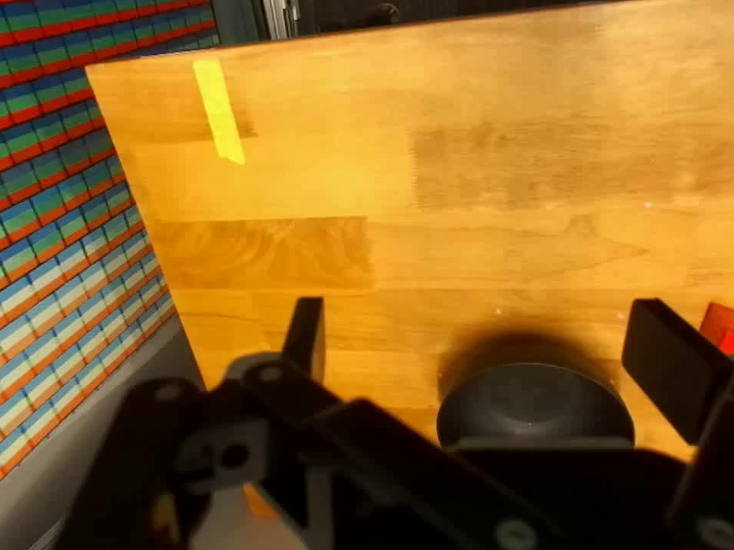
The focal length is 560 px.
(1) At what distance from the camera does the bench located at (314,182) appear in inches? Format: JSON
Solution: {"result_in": 19.4}
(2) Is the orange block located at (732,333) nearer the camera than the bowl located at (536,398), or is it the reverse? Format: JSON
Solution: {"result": "orange block"}
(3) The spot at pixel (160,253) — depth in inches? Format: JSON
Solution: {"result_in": 22.7}
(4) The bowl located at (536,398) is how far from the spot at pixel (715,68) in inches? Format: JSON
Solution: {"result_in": 12.8}
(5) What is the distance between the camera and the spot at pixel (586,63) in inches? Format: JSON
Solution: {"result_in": 15.4}
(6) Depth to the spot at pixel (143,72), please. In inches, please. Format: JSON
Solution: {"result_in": 18.9}
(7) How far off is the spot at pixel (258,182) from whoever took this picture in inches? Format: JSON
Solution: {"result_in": 19.9}
